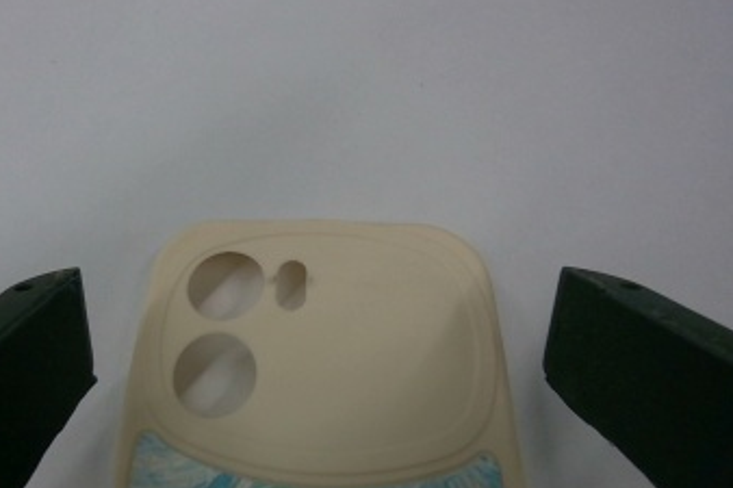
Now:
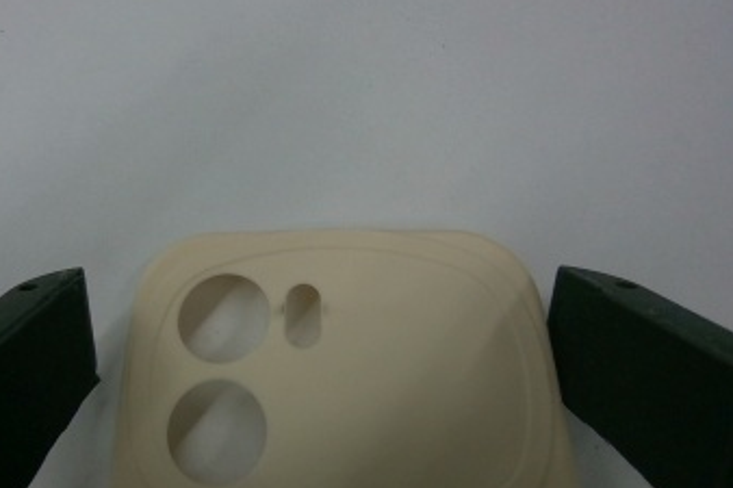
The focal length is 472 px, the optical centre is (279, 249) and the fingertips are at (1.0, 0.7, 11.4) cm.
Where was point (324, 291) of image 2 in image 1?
[310, 266]
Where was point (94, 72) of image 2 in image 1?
[127, 96]
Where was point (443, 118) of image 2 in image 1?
[432, 136]
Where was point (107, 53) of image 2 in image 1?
[140, 81]
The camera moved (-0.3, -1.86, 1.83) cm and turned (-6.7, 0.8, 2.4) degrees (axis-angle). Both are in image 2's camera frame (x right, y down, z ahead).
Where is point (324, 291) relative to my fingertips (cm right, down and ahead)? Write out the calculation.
Match in image 1: (310, 266)
Lens distortion: small
Without the rotation = (310, 266) rotated by (6.7, -0.8, -2.4) degrees = (303, 210)
Parallax in y = 210 − 291 = -81 px
Pixels from centre = 210 − 249 = -39 px
Depth = (focal length × move down − pixels from centre × move ahead) / parallax = (472 × (-1.86) − (-39) × 1.83) / (-81) = (-877.92 − (-71.37)) / (-81) = -806.55 / (-81) = 10.0 cm
Right of the camera = (x − centre x) × depth / focal length = (324 − 279) × 10.0 / 472 = 1.0 cm
Down from the camera = (y − centre y) × depth / focal length = (291 − 249) × 10.0 / 472 = 0.9 cm
Offset = (right, down, depth) − fingertips = (1.0, 0.9, 10.0) − (1.0, 0.7, 11.4) = (0.0, 0.2, -1.4) cm
Between the fingers? yes
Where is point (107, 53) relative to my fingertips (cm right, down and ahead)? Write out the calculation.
Match in image 1: (140, 81)
Lens distortion: small
Without the rotation = (140, 81) rotated by (6.7, -0.8, -2.4) degrees = (117, 21)
Parallax in y = 21 − 53 = -32 px
Pixels from centre = 21 − 249 = -228 px
Depth = (focal length × move down − pixels from centre × move ahead) / parallax = (472 × (-1.86) − (-228) × 1.83) / (-32) = (-877.92 − (-417.24)) / (-32) = -460.68 / (-32) = 14.4 cm
Right of the camera = (x − centre x) × depth / focal length = (107 − 279) × 14.4 / 472 = -5.2 cm
Down from the camera = (y − centre y) × depth / focal length = (53 − 249) × 14.4 / 472 = -6.0 cm
Offset = (right, down, depth) − fingertips = (-5.2, -6.0, 14.4) − (1.0, 0.7, 11.4) = (-6.2, -6.7, 3.0) cm
Between the fingers? no
